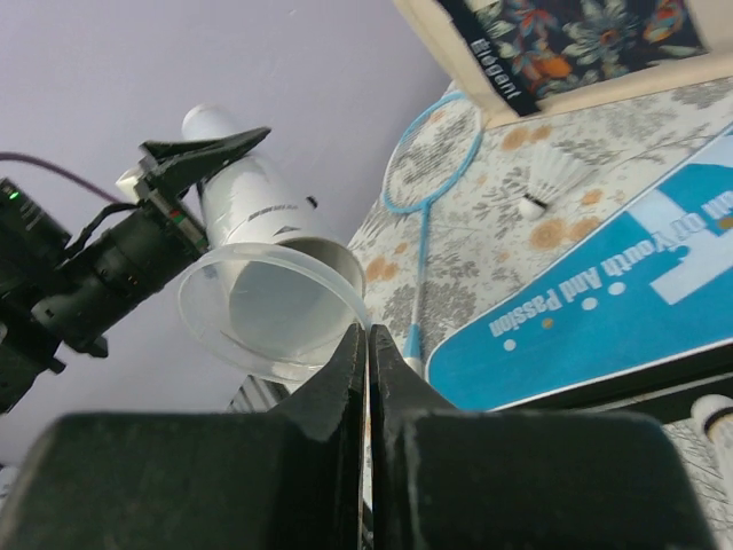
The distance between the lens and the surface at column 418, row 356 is 19.5 inches.
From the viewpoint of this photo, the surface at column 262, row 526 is 1.2 inches away.
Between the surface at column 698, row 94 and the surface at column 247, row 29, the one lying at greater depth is the surface at column 247, row 29.
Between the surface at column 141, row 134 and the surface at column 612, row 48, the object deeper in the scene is the surface at column 141, row 134.
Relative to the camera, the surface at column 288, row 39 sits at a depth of 27.6 inches.
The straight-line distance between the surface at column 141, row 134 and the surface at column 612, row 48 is 23.8 inches.
